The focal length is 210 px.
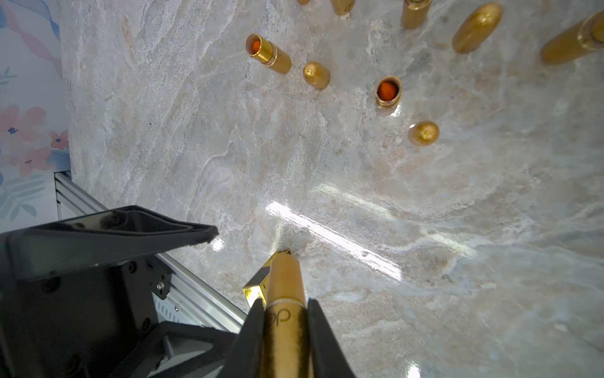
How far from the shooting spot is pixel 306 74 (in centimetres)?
18.3

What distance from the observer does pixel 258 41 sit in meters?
0.17

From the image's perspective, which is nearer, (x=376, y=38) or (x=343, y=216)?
(x=376, y=38)

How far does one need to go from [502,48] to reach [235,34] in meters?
0.24

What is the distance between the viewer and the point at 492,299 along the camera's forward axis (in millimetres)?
191

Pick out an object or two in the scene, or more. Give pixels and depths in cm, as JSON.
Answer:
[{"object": "lipstick", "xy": [284, 314], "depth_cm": 7.7}, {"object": "square case", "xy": [258, 282], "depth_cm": 21.2}]

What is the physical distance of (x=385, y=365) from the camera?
249mm

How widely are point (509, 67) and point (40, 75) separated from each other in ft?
2.44

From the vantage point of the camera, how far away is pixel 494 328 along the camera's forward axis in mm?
195

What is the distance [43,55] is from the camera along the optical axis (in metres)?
0.43

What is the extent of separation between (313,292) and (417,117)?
217 millimetres

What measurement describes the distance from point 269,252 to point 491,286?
0.23 metres

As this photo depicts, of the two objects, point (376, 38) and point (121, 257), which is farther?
point (376, 38)

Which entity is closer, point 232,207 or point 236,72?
point 236,72

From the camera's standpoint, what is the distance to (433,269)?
20.7 centimetres

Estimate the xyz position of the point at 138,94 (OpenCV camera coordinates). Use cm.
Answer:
(-23.3, -13.7, 32.8)

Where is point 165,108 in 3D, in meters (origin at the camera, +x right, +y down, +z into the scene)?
(-0.182, -0.111, 0.311)

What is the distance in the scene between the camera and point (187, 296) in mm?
383
